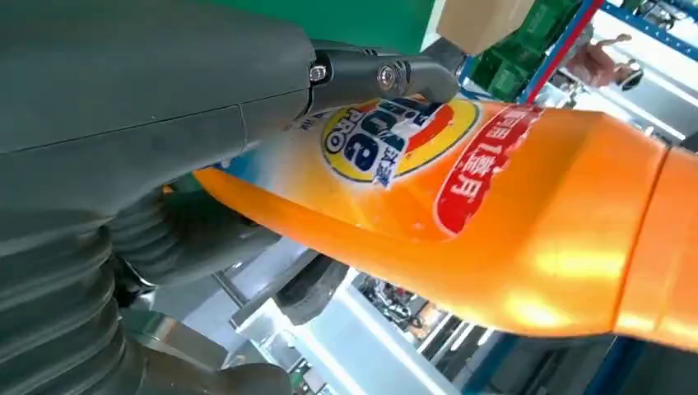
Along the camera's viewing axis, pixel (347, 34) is 57.8 centimetres out.
